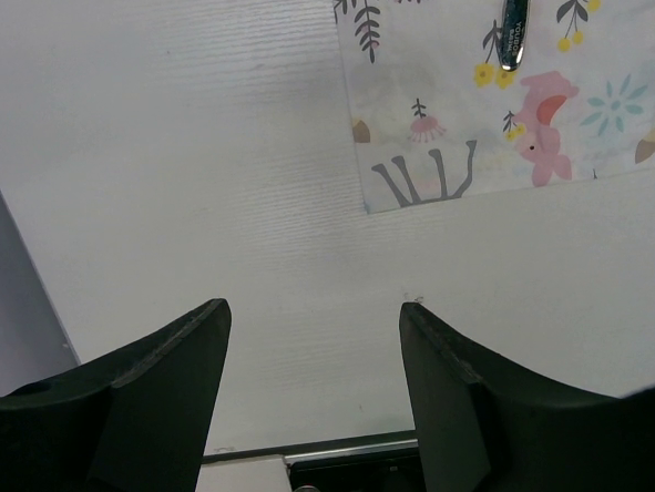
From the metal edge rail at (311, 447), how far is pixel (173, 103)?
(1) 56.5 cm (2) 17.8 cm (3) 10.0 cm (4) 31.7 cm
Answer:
4
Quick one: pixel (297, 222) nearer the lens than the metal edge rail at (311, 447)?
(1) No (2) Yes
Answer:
2
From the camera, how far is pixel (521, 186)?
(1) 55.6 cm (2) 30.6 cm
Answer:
2
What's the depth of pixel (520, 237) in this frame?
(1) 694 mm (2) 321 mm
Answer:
2
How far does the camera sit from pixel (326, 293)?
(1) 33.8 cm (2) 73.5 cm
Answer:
1
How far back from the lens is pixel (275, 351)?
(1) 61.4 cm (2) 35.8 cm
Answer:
2
